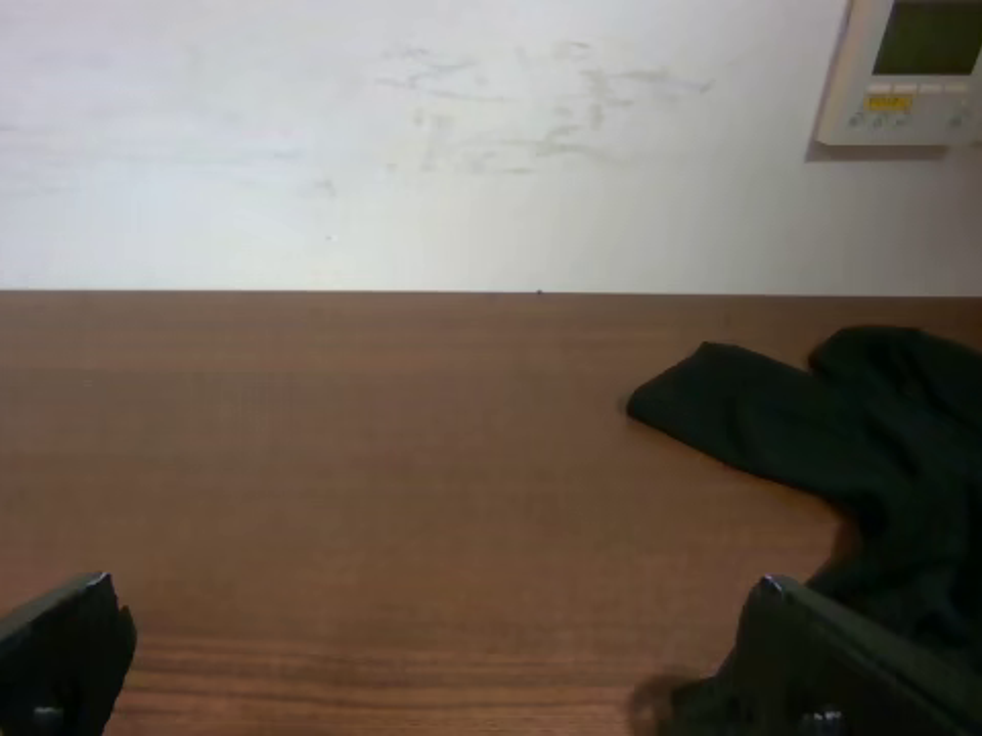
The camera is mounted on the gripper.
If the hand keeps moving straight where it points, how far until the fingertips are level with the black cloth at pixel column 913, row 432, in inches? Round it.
11 inches.
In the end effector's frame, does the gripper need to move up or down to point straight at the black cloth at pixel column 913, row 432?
Down.
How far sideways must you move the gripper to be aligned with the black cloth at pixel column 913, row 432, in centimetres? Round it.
Right 30 centimetres.
